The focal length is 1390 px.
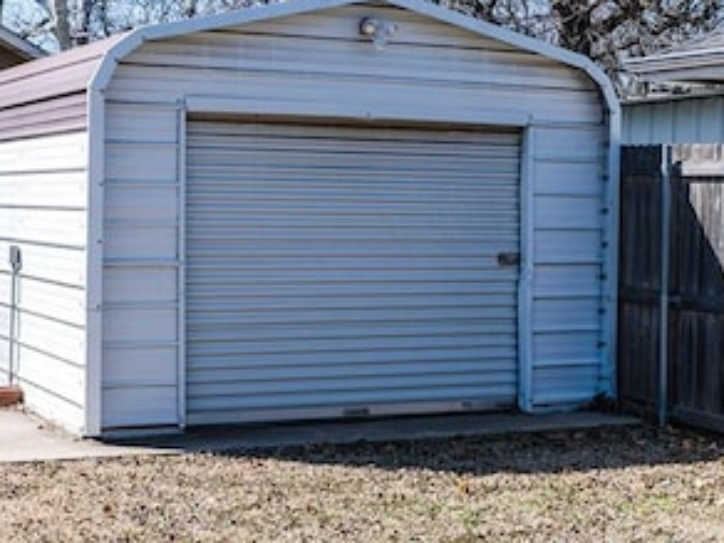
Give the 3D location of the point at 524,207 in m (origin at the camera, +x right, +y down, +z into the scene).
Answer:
(1.06, -0.42, 9.11)

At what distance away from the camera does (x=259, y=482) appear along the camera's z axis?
276 inches

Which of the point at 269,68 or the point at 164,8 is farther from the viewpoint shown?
the point at 164,8

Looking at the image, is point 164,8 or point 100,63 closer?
point 100,63

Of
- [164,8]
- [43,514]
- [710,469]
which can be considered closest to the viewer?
[43,514]

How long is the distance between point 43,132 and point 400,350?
2.63 m

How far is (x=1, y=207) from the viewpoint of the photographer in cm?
948

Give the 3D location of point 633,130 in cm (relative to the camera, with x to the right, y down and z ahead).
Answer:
(357, -187, 1834)

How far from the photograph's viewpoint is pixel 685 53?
34.7 ft

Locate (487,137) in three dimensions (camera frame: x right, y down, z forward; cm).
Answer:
(82, -88, 908)

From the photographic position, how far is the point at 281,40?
8.28 meters

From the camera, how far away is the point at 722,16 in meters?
19.1

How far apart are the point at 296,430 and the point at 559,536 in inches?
102

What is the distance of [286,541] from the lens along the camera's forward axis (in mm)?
5912

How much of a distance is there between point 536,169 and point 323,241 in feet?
4.94

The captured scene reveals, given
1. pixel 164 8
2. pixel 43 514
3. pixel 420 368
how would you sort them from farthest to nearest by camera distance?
1. pixel 164 8
2. pixel 420 368
3. pixel 43 514

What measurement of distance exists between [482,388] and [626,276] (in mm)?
1201

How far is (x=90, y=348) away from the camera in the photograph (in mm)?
7774

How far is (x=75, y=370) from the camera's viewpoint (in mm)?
8003

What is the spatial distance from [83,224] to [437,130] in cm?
245

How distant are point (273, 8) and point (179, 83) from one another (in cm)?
71

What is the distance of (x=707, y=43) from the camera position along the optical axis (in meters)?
10.8
